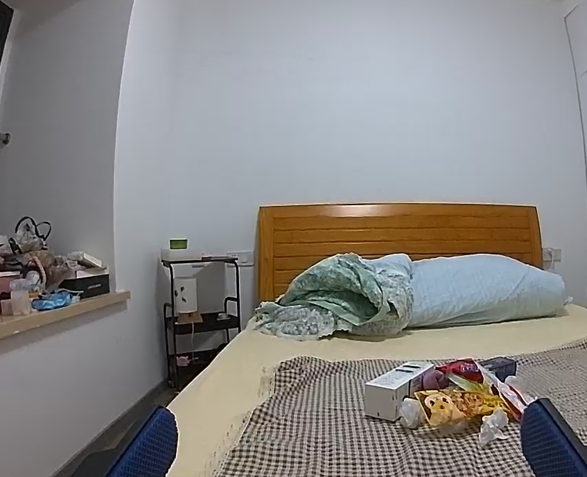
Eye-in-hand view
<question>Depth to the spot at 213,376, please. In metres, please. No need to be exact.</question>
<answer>1.14 metres</answer>
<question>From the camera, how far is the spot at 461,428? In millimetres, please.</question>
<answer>692 millimetres</answer>
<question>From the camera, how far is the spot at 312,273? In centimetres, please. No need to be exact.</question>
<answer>167 centimetres</answer>
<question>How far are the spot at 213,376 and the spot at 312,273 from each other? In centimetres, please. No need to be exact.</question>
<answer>66 centimetres</answer>
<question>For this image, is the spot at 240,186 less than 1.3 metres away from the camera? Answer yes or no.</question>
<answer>no</answer>
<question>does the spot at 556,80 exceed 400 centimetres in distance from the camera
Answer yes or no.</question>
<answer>no</answer>
